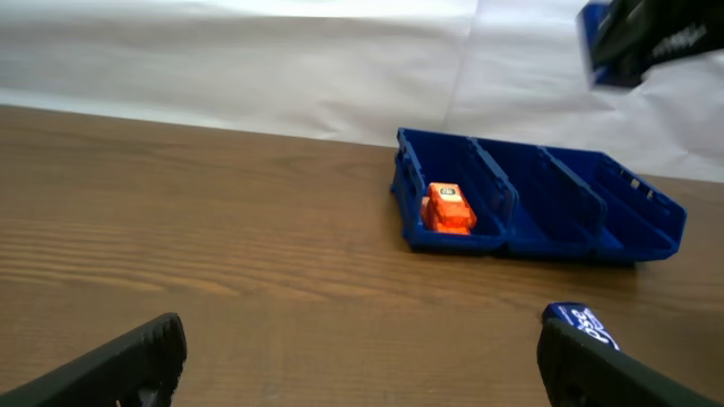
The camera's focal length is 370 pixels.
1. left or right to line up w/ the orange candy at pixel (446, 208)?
Right!
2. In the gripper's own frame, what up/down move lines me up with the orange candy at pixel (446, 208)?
You'd move 4.0 inches down.
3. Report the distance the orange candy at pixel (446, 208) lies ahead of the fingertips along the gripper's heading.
10.9 inches more.
